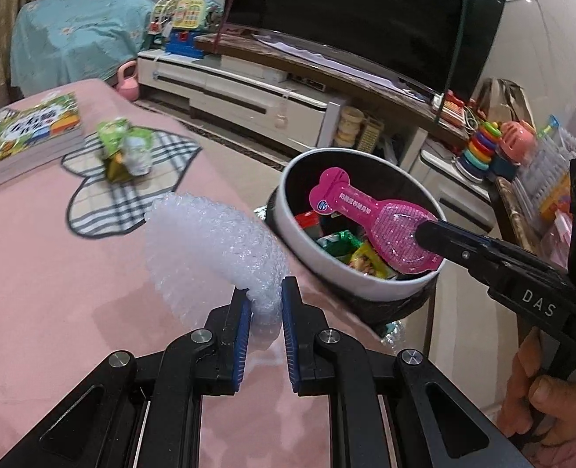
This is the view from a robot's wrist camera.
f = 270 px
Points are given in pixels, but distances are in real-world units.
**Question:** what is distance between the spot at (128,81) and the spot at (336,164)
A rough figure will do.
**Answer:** They're about 157 cm apart.

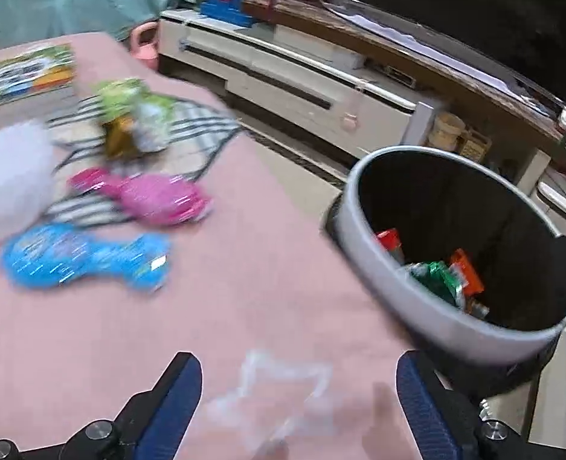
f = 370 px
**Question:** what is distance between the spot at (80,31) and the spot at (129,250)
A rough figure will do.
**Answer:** They're about 148 cm apart.

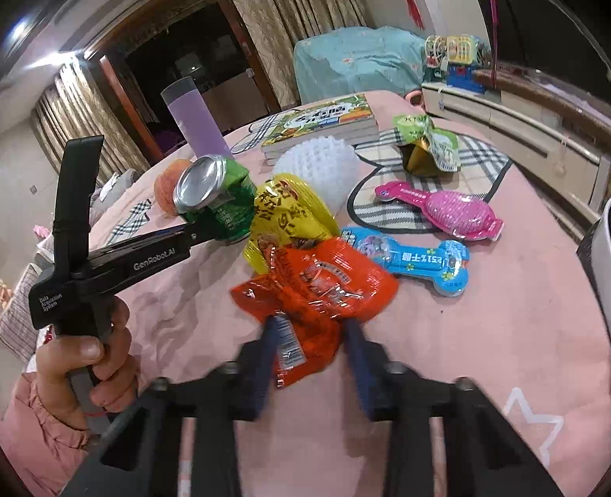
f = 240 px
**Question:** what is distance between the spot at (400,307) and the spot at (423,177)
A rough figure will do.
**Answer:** They're about 13 cm apart.

